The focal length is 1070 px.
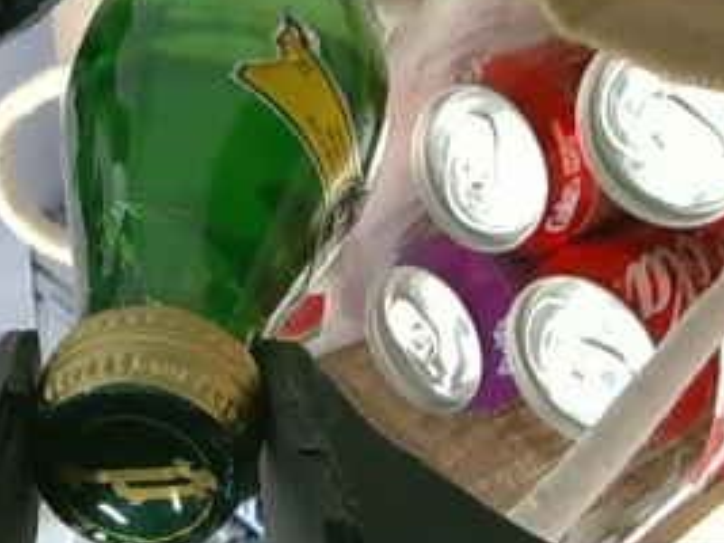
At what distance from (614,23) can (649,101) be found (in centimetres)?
4.2

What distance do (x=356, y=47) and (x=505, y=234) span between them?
15.7 cm

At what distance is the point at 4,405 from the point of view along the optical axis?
10.7 cm

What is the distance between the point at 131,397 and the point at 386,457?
3.3 centimetres

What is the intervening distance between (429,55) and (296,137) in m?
0.19

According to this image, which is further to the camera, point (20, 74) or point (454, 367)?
point (20, 74)

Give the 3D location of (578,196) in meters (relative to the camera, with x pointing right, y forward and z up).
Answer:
(0.064, 0.332, 0.023)

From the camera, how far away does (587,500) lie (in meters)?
0.22

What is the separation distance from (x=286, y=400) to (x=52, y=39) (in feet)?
2.55

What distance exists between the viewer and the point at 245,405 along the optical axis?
125 mm

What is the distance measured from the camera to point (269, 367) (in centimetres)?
12.3

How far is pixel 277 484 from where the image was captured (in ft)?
0.35

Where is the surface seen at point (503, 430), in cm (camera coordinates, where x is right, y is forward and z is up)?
(5.0, 40.7, -5.7)

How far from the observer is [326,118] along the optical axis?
180 mm

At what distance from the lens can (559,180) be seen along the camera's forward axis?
0.33 metres

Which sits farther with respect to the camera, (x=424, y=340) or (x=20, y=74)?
(x=20, y=74)

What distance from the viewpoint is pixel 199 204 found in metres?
0.15

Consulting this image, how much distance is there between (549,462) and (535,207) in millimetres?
117

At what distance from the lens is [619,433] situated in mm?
226

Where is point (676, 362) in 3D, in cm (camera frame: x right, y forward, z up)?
(6.5, 23.7, -1.8)
